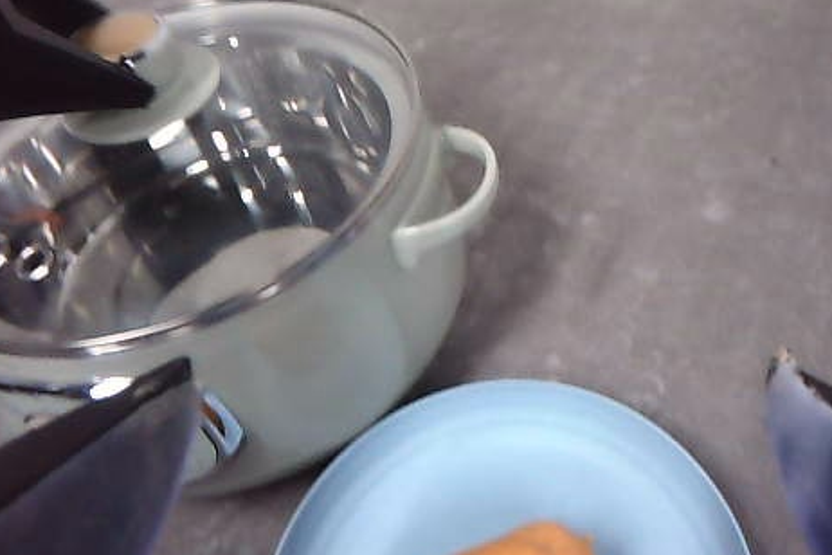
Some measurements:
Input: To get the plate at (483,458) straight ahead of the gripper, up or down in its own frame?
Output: Down
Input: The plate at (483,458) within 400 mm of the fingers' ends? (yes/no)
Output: Yes
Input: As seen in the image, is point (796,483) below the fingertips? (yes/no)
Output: Yes
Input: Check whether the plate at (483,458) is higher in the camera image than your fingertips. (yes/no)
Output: No
